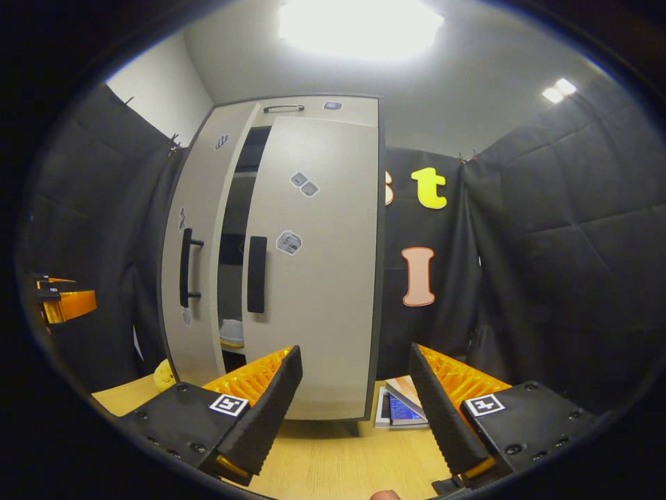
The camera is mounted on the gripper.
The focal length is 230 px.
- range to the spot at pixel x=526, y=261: 23 inches
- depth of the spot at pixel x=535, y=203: 21 inches
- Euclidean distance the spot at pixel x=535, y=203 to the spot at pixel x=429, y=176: 25 inches
